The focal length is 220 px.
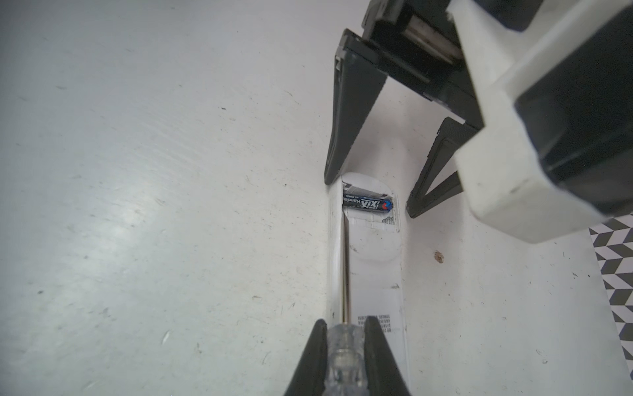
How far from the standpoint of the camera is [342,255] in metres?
0.144

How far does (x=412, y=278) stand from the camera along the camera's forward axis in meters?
0.184

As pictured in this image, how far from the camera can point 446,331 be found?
18.2cm

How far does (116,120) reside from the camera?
0.126 meters

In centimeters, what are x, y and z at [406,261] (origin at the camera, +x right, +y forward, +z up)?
(6.0, 18.7, -4.3)

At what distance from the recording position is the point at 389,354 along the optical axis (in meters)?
0.069

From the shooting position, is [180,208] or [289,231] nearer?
[180,208]

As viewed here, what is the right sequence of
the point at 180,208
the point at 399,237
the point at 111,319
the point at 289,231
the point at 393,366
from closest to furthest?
the point at 393,366
the point at 111,319
the point at 180,208
the point at 289,231
the point at 399,237

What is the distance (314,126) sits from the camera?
193 mm

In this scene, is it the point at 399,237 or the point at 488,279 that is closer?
the point at 399,237

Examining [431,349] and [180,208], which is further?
[431,349]

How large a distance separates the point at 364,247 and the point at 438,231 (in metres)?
0.107

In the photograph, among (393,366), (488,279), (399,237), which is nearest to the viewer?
(393,366)

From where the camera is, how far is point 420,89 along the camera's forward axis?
125 millimetres

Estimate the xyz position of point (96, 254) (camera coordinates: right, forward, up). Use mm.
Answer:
(-114, 104, -21)

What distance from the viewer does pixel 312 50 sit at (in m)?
0.228

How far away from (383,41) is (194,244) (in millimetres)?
145

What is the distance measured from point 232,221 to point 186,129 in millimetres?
65

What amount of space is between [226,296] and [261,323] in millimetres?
24

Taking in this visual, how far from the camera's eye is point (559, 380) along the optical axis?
227 mm

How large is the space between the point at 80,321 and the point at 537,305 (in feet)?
1.262

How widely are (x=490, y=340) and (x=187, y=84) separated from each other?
314 mm

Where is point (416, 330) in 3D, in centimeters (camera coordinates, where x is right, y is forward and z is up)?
(6.2, 16.9, -8.8)
